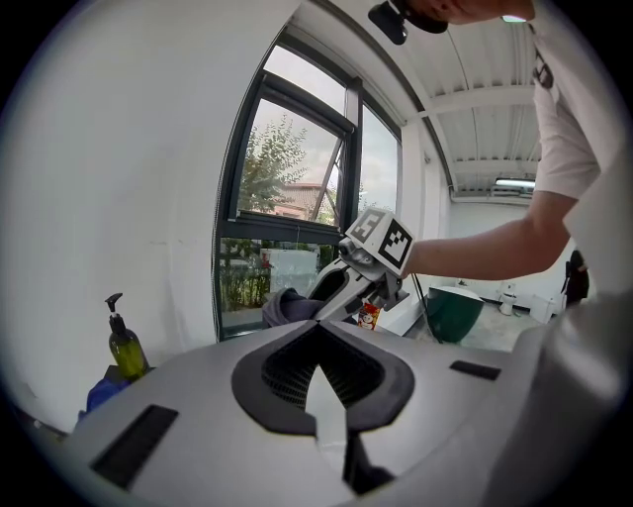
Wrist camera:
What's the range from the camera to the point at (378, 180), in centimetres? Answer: 139.5 centimetres
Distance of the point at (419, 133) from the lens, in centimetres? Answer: 123.0 centimetres
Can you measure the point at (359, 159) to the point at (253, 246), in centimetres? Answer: 90.1 centimetres
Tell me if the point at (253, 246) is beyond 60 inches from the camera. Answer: no
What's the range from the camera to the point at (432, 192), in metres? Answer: 1.910 metres
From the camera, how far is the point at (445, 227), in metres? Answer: 2.539 metres
